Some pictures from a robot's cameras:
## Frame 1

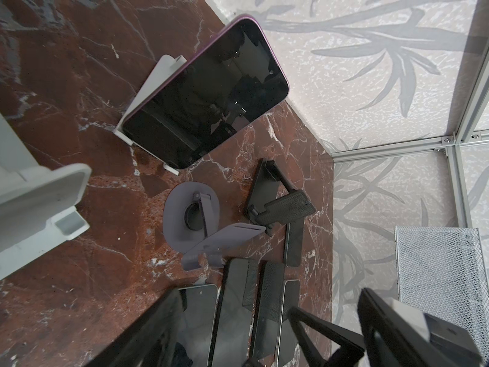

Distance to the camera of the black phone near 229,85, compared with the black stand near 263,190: closer.
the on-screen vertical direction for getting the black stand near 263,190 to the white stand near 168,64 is up
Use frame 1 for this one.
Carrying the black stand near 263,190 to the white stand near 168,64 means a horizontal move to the left in the frame.
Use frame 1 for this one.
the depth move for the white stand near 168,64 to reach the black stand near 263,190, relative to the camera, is farther
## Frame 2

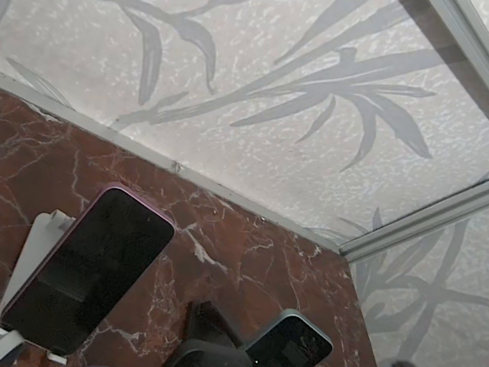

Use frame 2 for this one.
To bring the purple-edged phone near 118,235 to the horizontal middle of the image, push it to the right.
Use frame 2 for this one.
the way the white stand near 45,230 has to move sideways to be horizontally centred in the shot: right.
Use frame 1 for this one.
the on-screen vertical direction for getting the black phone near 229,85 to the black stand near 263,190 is down
